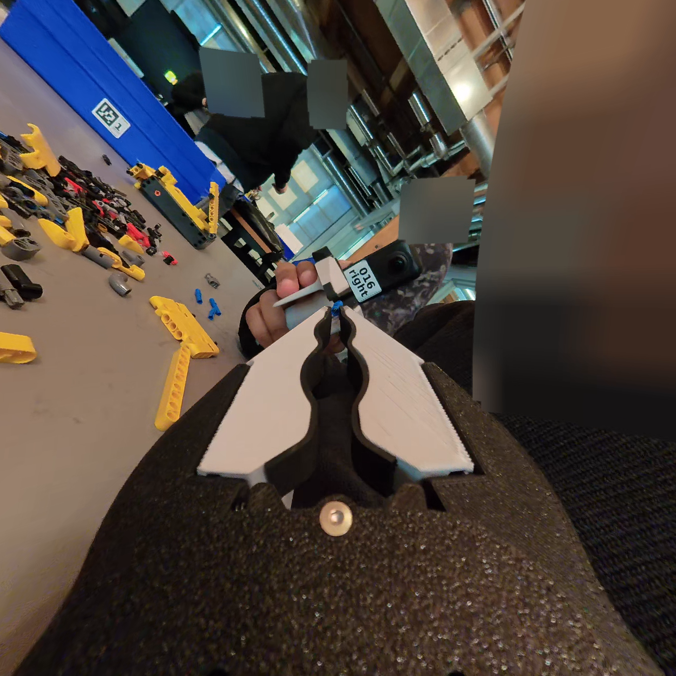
What's the camera's distance to the point at x=466, y=76 in m? Use a full sentence.
Answer: The point at x=466, y=76 appears at a camera distance of 2.21 metres.
What's the camera's distance to the point at x=324, y=484 in m? Use a full sentence.
Answer: The point at x=324, y=484 appears at a camera distance of 0.20 metres.
What's the camera's distance to the point at x=275, y=160 in m? Use a full sentence.
Answer: The point at x=275, y=160 appears at a camera distance of 1.29 metres.
What's the camera's distance to the point at x=116, y=386 in m? Use a full sentence.
Answer: The point at x=116, y=386 appears at a camera distance of 0.14 metres.
What's the camera's distance to the point at x=265, y=14 in m? Use a full sentence.
Answer: The point at x=265, y=14 appears at a camera distance of 3.96 metres.
